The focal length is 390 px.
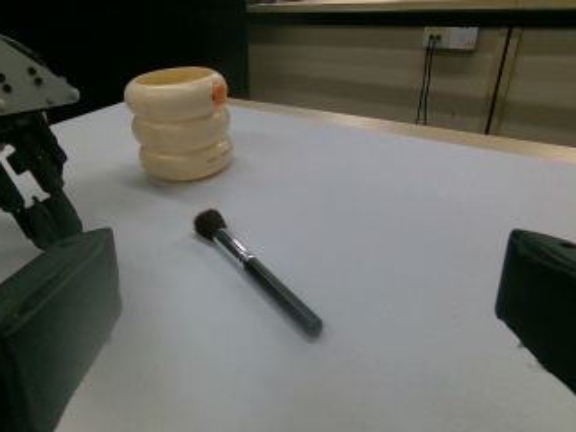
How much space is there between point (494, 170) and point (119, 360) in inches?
14.59

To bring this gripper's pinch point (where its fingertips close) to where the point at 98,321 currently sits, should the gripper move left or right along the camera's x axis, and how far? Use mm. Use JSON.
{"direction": "left", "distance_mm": 43}

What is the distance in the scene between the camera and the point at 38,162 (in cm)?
29.7

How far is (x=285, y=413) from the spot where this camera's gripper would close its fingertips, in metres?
0.115

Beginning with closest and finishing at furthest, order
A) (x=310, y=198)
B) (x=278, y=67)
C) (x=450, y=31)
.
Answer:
1. (x=310, y=198)
2. (x=450, y=31)
3. (x=278, y=67)

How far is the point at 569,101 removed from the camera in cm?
131.4

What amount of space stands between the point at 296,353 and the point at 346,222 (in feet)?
0.454

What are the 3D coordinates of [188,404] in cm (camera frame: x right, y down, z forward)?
(-5.0, 9.4, 19.2)

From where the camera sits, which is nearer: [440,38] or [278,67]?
[440,38]

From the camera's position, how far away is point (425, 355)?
212 mm

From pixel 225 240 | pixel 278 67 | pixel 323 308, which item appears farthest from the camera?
pixel 278 67

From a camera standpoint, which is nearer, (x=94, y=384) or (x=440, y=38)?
(x=94, y=384)

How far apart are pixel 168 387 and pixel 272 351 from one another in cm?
5.8

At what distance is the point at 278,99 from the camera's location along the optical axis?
181.0 centimetres

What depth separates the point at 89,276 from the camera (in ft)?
0.244

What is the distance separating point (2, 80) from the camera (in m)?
0.246

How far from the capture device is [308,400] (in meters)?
0.192

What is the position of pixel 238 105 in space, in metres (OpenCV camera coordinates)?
(-0.088, -0.197, 0.691)

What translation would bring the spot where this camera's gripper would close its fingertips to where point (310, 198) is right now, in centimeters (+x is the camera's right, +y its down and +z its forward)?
(1.6, -2.2, 24.9)

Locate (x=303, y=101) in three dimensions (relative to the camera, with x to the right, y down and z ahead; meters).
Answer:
(0.067, -0.511, 1.751)

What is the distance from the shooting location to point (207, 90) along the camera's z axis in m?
0.365

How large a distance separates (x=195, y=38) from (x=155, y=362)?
132.7 cm

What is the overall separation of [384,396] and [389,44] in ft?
4.964

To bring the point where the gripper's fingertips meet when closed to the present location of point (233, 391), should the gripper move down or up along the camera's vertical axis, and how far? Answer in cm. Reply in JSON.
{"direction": "down", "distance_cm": 8.3}

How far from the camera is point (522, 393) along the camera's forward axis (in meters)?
0.191

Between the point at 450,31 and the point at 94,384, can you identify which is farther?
the point at 450,31

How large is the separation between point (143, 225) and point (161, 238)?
0.096 feet
